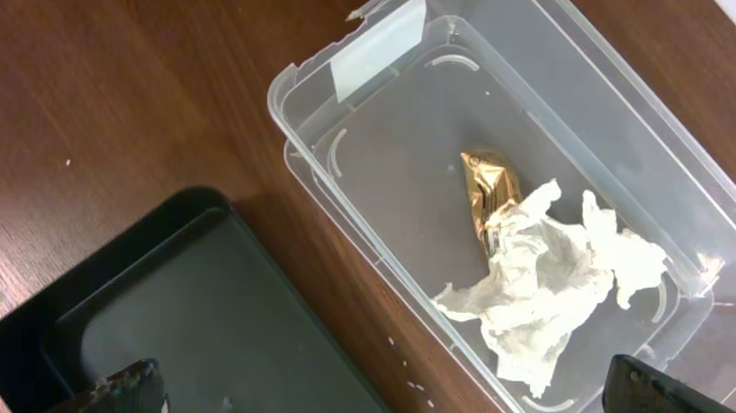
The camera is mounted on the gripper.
- Compare the depth of the spot at 454,277 and the spot at 619,66. Which is farther?
- Probably the spot at 454,277.
- Distance of the spot at 301,125 from the lens in centimetres?
- About 32.6 centimeters.
- please estimate depth for the spot at 34,401
I need it in centimetres.
- Close to 30.7 centimeters.
- Find the distance between the spot at 67,345 and the camera. I need it in centimetres.
- Approximately 33.5 centimeters.
- How far is the spot at 413,167 from the spot at 263,250 in centimetres?
- 13.3 centimeters or so.
